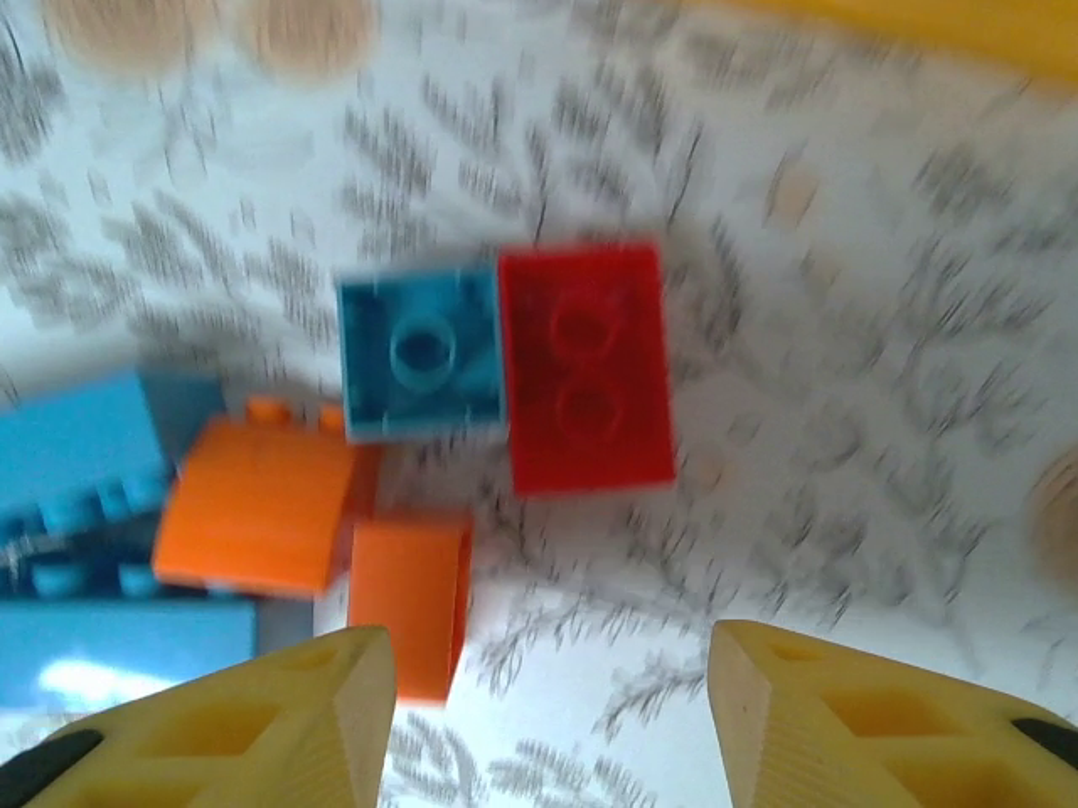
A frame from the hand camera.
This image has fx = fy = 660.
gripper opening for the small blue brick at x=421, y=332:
3.1 cm.
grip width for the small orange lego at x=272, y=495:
3.8 cm.
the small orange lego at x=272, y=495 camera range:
12.0 cm.
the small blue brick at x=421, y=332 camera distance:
13.1 cm.
